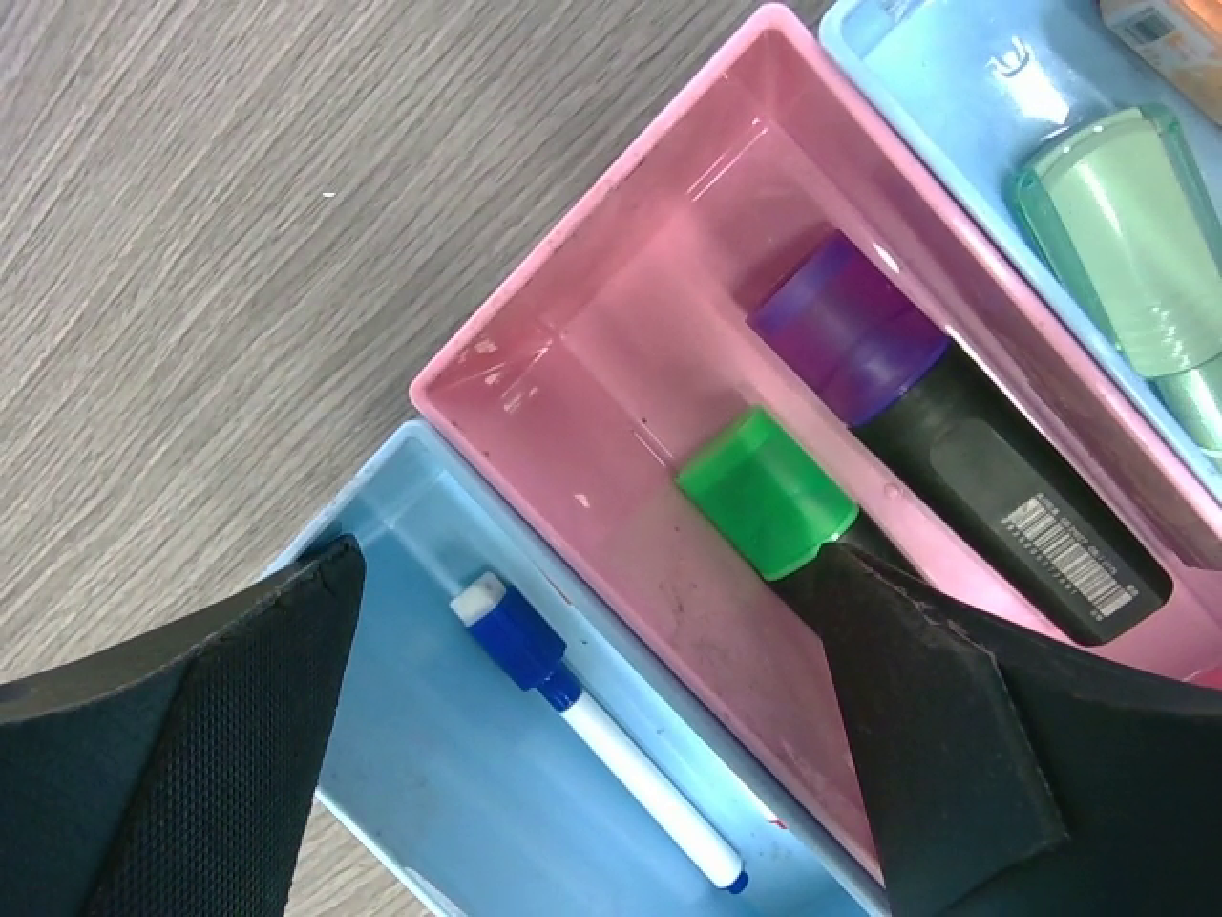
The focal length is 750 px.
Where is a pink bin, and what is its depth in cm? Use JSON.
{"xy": [573, 335], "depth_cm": 17.8}
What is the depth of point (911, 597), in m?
0.111
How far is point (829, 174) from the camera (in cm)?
15.3
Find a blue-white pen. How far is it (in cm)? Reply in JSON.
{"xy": [594, 734], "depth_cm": 20.3}
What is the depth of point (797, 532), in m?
0.165
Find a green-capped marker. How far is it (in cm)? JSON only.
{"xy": [770, 493], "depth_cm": 16.6}
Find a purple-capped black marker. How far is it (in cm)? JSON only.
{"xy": [955, 430], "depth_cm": 15.3}
